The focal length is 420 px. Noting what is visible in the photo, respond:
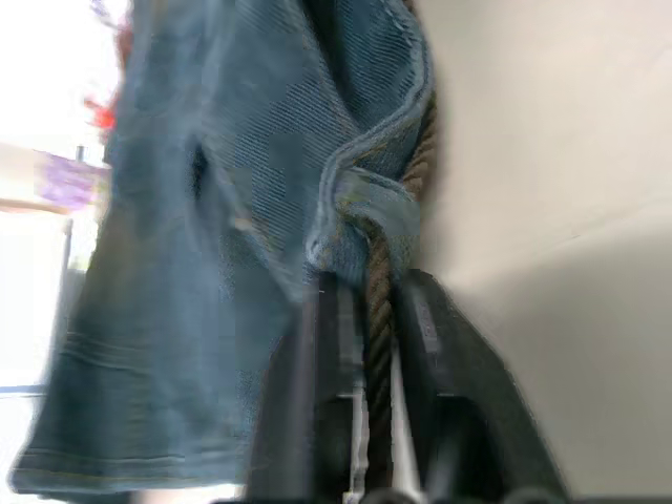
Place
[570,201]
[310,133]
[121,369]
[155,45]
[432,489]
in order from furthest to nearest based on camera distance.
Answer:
[155,45], [121,369], [310,133], [570,201], [432,489]

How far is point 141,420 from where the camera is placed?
0.22 m

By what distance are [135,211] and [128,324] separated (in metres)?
0.08

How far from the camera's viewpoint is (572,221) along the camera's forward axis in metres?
0.09

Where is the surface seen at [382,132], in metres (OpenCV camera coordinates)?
(0.011, -0.027, 0.095)

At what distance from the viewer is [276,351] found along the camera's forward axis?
0.229ft

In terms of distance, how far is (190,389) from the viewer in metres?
0.20

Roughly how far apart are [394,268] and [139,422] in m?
0.20

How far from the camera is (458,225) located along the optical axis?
10.6 centimetres

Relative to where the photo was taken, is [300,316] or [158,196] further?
[158,196]

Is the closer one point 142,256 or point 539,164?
point 539,164

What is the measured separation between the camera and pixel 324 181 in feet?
0.29

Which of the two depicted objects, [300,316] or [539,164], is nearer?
[300,316]

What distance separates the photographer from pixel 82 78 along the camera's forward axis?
1.819ft

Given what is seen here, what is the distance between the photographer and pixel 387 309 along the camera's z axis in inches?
3.06

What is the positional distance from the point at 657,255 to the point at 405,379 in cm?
5.4

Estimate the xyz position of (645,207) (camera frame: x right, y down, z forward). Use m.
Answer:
(0.061, -0.008, 0.079)

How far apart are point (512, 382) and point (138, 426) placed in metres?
0.21

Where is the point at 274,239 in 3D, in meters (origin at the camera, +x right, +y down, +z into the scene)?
(-0.018, -0.003, 0.123)

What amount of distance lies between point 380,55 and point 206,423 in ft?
0.56

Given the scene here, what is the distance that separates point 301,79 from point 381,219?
63mm

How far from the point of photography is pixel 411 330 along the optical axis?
69mm

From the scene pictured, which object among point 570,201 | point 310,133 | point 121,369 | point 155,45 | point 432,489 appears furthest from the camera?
point 155,45
